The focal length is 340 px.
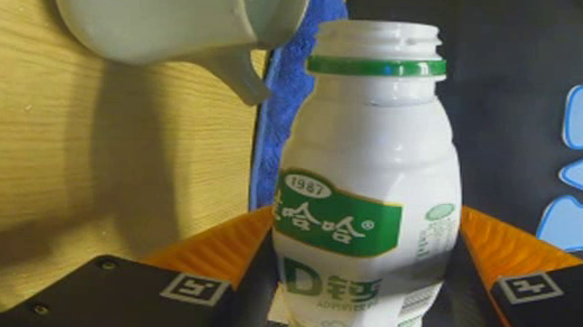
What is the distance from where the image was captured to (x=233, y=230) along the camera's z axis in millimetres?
128

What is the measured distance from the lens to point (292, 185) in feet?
0.319

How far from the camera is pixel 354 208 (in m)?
0.088

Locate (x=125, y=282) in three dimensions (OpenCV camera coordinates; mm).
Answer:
(-47, 41, 79)

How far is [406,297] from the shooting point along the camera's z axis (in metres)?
0.107

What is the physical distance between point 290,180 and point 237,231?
0.044 m

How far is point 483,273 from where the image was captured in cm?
8.4

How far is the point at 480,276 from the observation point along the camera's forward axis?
84mm

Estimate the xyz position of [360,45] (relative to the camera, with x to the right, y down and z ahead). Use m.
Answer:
(0.018, -0.035, 0.082)

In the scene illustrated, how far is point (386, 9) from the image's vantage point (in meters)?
0.453

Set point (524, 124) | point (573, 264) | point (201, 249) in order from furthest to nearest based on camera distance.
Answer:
point (524, 124) → point (201, 249) → point (573, 264)

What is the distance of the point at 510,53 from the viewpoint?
0.407m

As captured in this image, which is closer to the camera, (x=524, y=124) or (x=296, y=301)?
(x=296, y=301)

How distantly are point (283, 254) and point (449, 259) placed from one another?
5.8cm

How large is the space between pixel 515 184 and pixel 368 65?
1.570ft

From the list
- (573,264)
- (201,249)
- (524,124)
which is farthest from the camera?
(524,124)

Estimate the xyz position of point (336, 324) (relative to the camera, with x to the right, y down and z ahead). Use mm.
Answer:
(14, 70, 111)

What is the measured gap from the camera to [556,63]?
0.384 meters

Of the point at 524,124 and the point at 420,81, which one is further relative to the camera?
the point at 524,124

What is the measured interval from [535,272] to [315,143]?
79 millimetres

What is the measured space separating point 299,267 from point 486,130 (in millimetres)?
438

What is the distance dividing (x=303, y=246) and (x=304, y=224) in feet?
0.033

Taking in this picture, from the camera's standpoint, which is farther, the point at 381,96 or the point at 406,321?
the point at 406,321
